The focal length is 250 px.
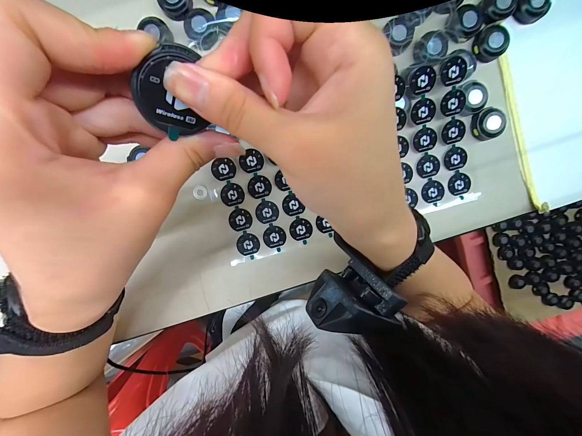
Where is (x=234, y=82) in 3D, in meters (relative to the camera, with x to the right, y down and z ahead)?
(-0.020, -0.047, 0.087)

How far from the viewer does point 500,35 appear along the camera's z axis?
235 mm

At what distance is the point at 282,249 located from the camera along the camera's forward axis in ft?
0.869

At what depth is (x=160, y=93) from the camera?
0.088 meters

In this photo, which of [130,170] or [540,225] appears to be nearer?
[130,170]

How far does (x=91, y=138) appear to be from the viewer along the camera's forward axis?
0.316ft

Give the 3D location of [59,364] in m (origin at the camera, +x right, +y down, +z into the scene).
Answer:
(-0.168, 0.106, 0.179)

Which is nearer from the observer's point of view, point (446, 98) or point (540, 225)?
point (446, 98)

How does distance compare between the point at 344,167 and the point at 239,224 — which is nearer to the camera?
the point at 344,167

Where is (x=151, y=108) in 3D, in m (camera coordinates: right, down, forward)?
(-0.050, -0.040, 0.090)

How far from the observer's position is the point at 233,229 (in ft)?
0.856

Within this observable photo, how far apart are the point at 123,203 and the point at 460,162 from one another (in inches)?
11.57

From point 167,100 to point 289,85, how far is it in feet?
0.147

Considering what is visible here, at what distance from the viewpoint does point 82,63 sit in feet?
0.233

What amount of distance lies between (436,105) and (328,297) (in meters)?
0.219

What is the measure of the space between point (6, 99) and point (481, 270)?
706 millimetres

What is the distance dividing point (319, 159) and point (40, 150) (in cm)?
8.2

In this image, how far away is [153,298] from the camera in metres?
0.266

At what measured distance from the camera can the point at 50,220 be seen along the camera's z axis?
0.075 meters

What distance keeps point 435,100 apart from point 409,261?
0.601ft

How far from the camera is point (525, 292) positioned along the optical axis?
0.517 meters

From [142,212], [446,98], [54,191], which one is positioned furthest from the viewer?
[446,98]

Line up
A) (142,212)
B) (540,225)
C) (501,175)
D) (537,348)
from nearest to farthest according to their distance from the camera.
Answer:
(142,212)
(537,348)
(501,175)
(540,225)
